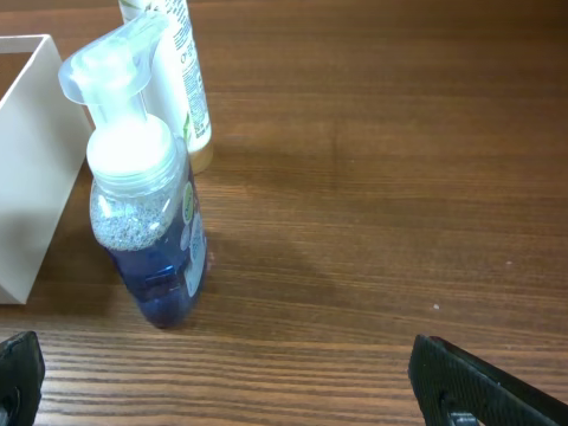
### Which half of the photo should I crop off to remove the pump bottle @ (146, 207), right or left?
left

### To push the pump bottle @ (146, 207) off the farther of the photo's left and right edges, which side of it do I poke, left or right?
left

